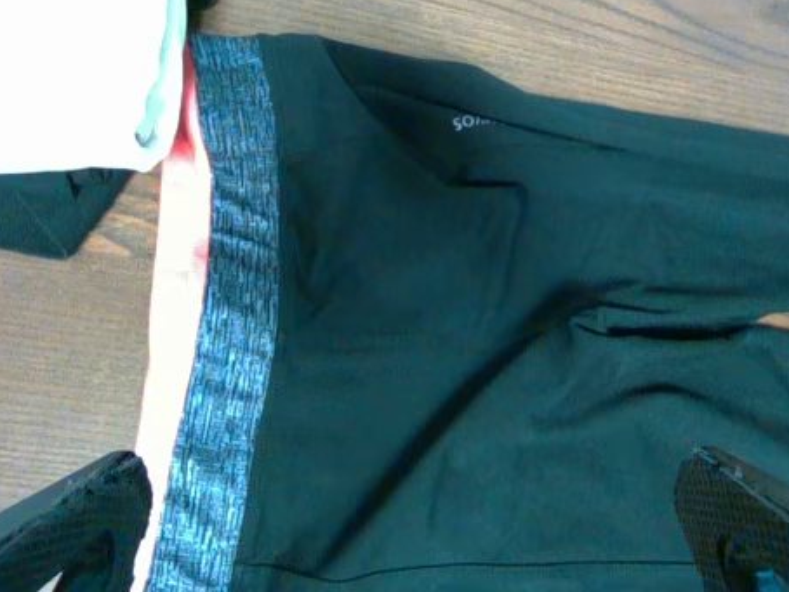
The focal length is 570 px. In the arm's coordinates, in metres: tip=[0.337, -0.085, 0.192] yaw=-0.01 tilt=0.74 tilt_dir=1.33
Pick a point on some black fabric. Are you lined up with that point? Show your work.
Black fabric: pixel (32, 212)
Going straight down, the gripper lands at: (331, 447)
Gap right in the image ~ -0.153 m
Gap up in the image ~ 0.109 m
Image right, in the arm's axes = (cos(yaw), sin(yaw)) = (cos(-0.01), sin(-0.01)) = (1.000, -0.010)
Image up, in the arm's axes = (-sin(yaw), cos(yaw)) = (0.010, 1.000)
Move = gap right * image right + gap up * image up = -0.153 * (1.000, -0.010) + 0.109 * (0.010, 1.000) = (-0.152, 0.111) m
Goal = tip + move = (0.337, -0.085) + (-0.152, 0.111) = (0.185, 0.026) m
Distance to move = sqrt((-0.152)**2 + 0.111**2) = 0.188 m
Lined up (within 0.02 m)? 0.188 >= 0.02, so no
